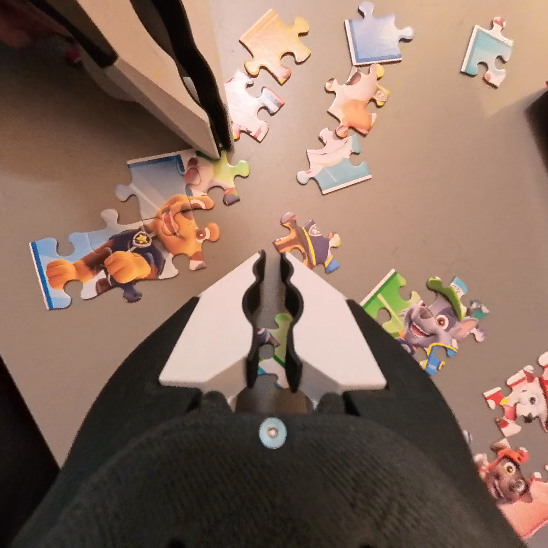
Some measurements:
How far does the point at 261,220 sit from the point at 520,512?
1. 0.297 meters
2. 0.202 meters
1

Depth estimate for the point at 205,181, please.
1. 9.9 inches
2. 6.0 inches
2

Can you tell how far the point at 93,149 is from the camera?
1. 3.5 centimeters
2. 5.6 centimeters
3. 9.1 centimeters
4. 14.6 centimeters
4

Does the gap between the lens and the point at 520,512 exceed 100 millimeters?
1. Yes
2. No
1

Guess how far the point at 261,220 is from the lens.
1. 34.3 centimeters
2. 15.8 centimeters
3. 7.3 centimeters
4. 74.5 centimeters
2

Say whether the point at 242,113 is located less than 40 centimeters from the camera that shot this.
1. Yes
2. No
1

